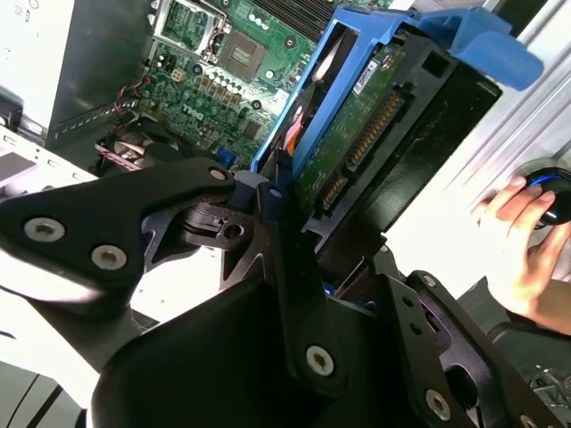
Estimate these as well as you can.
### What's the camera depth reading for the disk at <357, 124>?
110 mm.

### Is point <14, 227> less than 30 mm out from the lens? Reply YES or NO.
NO.

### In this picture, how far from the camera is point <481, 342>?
100 mm.

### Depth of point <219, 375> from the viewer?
62 mm.

